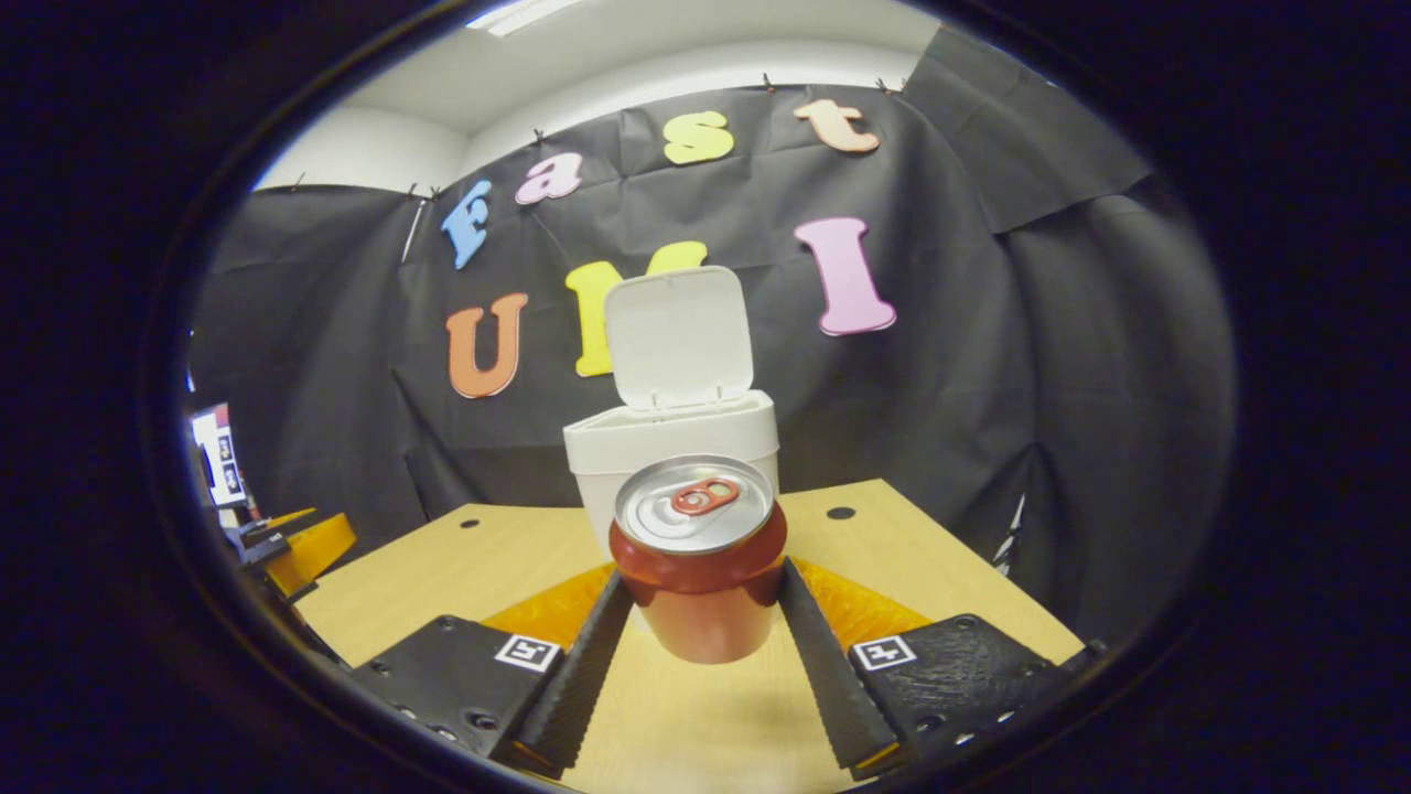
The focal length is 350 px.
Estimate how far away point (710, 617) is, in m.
0.10
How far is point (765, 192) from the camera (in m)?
0.66
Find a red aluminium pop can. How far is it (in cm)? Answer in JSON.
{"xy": [698, 530], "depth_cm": 10.4}
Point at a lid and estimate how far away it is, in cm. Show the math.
Position in the image: (678, 326)
Endpoints: (610, 349), (747, 328)
Span in pixels = √((747 − 610)² + (349 − 328)²) = 139 px
True span ≈ 18.3 cm
Distance from the camera = focal length × true span / span in pixels = 350 × 18.3 / 139 = 46.1 cm
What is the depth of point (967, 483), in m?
0.62
